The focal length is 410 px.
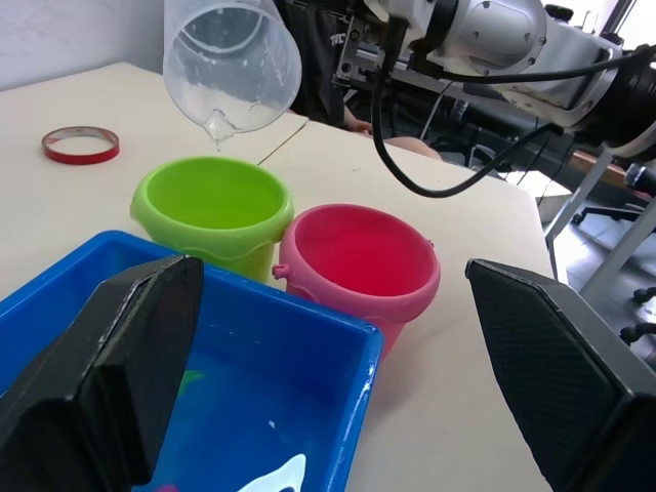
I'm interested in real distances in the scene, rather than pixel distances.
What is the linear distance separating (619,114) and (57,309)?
38.8cm

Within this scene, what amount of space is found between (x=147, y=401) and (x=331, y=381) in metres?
0.21

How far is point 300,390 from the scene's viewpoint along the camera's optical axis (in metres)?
0.27

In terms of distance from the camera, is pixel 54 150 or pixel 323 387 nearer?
pixel 323 387

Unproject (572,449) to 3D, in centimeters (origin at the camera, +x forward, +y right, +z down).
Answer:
(6.3, 3.9, 3.2)

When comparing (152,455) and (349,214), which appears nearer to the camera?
(152,455)

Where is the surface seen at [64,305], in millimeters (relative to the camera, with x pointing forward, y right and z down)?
(237, -154, 35)

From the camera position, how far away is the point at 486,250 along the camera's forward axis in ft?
1.59

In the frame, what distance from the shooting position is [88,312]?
2.54 inches

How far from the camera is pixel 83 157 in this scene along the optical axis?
482 mm

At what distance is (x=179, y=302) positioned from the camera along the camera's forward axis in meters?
0.08

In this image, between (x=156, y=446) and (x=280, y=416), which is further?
(x=280, y=416)

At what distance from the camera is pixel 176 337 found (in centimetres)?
7.9

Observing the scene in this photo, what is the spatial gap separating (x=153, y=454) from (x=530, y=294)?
7.1cm

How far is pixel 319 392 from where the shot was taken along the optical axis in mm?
267

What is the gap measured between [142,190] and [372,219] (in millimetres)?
168

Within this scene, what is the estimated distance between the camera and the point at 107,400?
5.7 cm

